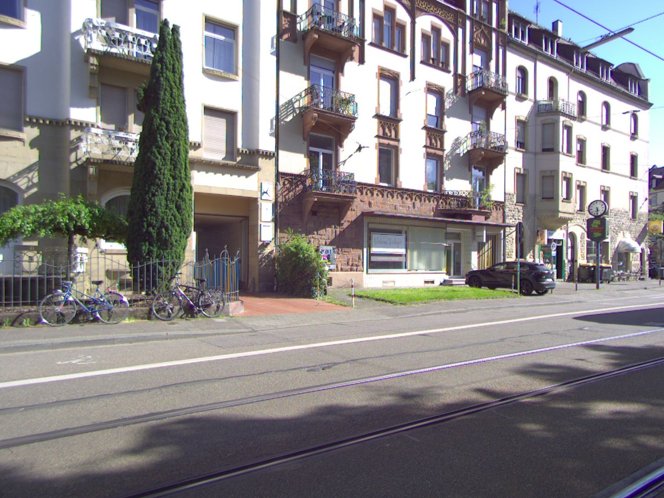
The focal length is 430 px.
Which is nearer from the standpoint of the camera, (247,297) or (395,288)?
(247,297)

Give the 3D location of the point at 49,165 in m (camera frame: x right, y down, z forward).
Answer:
(-9.48, -2.68, 14.13)

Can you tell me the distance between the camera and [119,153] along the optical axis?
1504 centimetres

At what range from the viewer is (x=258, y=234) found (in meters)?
18.1

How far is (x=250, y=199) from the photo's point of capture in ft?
60.3

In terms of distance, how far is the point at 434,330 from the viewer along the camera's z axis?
377 inches

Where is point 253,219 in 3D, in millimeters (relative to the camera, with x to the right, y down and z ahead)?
(-3349, -1228, 18231)

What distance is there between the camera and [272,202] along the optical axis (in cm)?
1875

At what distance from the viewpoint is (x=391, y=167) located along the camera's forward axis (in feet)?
75.8

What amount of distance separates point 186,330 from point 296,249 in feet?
28.0

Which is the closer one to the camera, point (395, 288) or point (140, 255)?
point (140, 255)

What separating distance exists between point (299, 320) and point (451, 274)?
1746 cm

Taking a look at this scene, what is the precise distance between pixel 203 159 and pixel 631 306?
1623cm

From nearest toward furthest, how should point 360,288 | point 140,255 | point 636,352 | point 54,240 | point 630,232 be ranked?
point 636,352, point 140,255, point 54,240, point 360,288, point 630,232

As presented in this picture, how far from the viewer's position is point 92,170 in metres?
13.8

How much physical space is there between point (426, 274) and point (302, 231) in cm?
826

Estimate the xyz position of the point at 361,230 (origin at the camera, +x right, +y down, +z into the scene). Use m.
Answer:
(1.43, -0.87, 21.57)

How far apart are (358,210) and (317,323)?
1171cm

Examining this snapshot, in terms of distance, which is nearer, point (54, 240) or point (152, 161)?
point (152, 161)

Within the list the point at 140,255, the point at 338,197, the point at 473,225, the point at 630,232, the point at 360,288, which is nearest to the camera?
the point at 140,255

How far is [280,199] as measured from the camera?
62.5 ft

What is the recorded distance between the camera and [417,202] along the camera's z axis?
23864 mm

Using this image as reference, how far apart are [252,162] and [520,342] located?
43.6 ft
